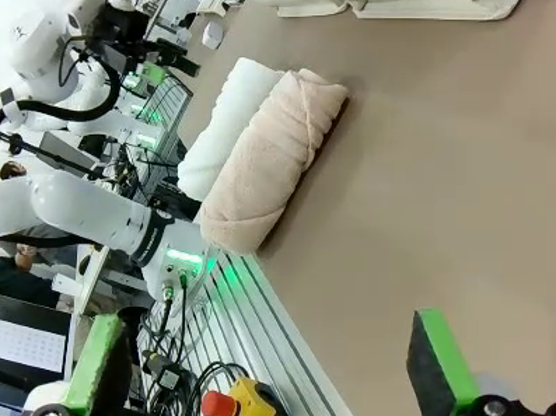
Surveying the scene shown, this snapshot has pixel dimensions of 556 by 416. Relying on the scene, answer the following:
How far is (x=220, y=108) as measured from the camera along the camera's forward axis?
2.269 ft

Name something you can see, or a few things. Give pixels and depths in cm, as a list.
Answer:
- red stop button (227, 408): 64.0 cm
- cream-pink towel (283, 154): 53.5 cm

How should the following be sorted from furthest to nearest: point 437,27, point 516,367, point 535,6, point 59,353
point 59,353 → point 437,27 → point 535,6 → point 516,367

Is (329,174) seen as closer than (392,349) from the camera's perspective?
No

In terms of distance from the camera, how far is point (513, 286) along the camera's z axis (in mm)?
288

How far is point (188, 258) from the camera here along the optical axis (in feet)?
3.381

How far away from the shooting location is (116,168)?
8.305 feet

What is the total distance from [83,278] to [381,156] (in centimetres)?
218.3

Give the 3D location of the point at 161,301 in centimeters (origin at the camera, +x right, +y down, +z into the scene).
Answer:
(-25.6, 20.8, 109.0)

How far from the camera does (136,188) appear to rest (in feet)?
6.919

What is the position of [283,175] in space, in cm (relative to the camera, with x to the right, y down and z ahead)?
(0.6, -3.4, 54.2)

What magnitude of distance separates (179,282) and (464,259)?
800 mm

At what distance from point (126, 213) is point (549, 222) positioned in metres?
0.869

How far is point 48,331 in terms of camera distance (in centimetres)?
126.2

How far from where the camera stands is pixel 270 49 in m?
0.840

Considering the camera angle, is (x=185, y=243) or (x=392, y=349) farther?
(x=185, y=243)

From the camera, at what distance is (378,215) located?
428 millimetres

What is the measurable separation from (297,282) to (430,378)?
14.93 inches
